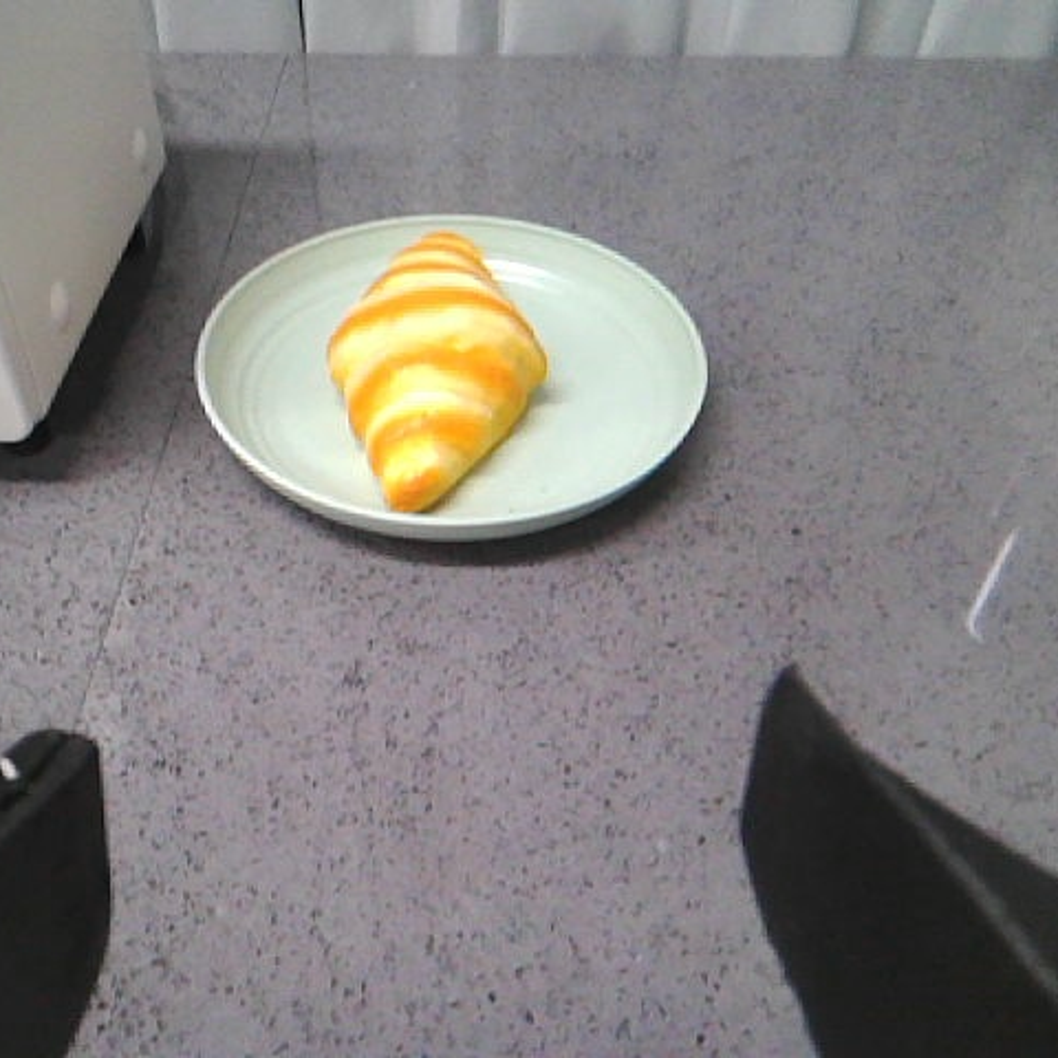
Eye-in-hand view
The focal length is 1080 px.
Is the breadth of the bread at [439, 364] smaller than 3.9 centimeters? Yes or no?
no
